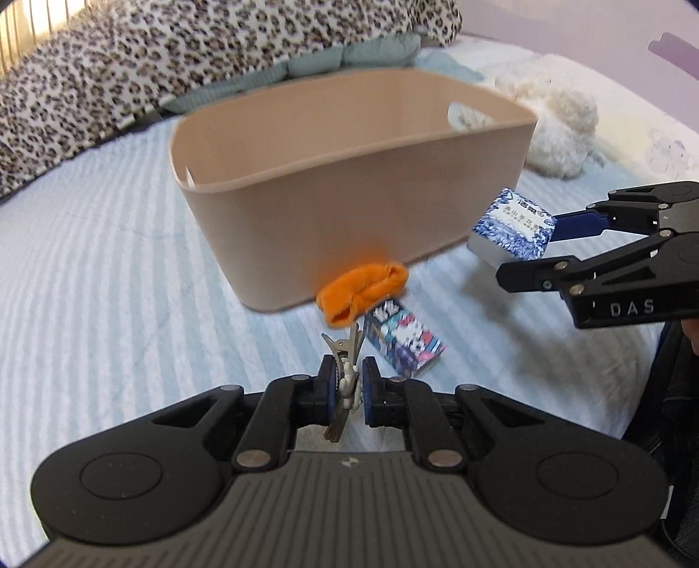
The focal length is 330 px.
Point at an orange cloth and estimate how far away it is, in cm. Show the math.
Location: (348, 296)
Edges: (324, 314), (401, 264)
Apparent size = √((401 - 324)² + (314 - 264)²) = 92 px
Physical size ≈ 6.5 cm
Depth = focal length · physical size / apparent size = 330 · 6.5 / 92 = 23.3 cm
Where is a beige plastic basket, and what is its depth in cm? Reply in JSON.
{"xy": [309, 180], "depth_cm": 15.9}
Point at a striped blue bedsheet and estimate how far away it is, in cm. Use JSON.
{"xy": [122, 318], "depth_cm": 22.3}
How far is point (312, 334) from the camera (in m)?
0.220
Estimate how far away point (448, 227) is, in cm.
25.0
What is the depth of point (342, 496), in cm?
5.0
